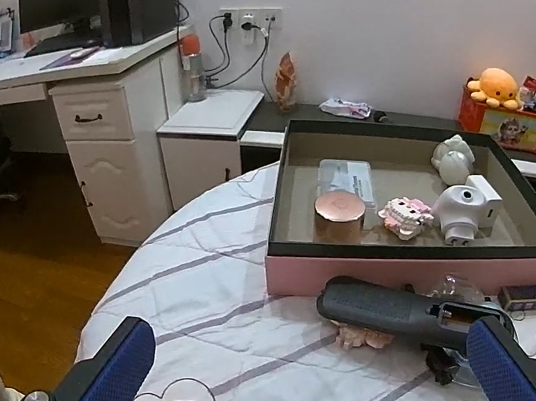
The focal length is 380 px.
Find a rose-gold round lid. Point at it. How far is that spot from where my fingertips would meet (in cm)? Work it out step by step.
Where the fingertips would meet: at (306, 309), depth: about 13.1 cm
Rose-gold round lid: at (338, 207), depth: about 33.1 cm
Forward = object depth - fingertip depth = 33.1 - 13.1 = 20.0 cm
Right of the fingertips: about 2.8 cm
Down from the fingertips: about -3.8 cm
Total distance = sqrt(forward^2 + right^2 + down^2) = sqrt(20.0^2 + 2.8^2 + (-3.8)^2) = 20.5 cm
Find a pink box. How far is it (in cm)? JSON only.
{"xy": [525, 248], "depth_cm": 28.9}
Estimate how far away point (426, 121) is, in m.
1.391
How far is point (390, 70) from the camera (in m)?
1.365
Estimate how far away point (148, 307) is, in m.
0.295
